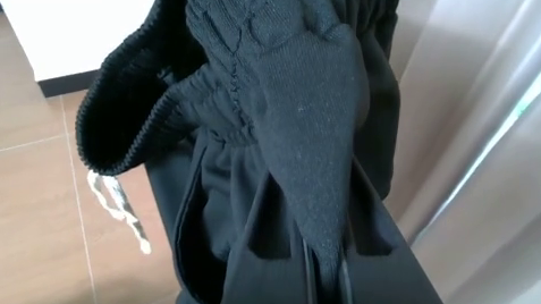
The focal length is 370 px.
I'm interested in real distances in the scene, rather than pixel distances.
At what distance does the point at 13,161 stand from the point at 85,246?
44.9 cm

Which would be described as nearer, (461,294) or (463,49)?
(463,49)

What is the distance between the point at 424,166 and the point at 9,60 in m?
1.769

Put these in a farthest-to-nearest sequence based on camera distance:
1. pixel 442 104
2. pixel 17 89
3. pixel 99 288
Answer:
pixel 17 89, pixel 99 288, pixel 442 104

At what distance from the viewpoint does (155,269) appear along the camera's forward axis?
1.107m

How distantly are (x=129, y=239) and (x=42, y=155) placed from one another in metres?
0.483

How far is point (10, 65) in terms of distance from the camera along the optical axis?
5.304ft

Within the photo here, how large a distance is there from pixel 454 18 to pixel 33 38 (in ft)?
4.880

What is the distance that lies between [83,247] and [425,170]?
1.008 meters

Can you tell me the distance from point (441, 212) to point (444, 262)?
0.471ft

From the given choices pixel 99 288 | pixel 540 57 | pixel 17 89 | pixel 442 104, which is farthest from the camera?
pixel 17 89

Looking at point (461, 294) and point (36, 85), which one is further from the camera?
point (36, 85)

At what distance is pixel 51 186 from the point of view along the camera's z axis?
1.243 metres

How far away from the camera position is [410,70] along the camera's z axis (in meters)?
0.705

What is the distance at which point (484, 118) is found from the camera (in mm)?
603

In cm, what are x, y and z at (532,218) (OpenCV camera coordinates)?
(44.1, 11.2, 58.9)

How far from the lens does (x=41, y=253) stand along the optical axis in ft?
3.585

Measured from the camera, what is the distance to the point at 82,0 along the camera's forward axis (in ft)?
4.564

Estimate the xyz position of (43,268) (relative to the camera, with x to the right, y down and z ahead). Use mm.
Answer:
(-661, 340, 1067)

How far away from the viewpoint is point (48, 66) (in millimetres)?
1519

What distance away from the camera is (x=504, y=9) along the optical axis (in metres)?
0.494

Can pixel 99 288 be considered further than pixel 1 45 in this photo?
No

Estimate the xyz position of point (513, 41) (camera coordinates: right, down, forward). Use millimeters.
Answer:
(345, -157, 504)
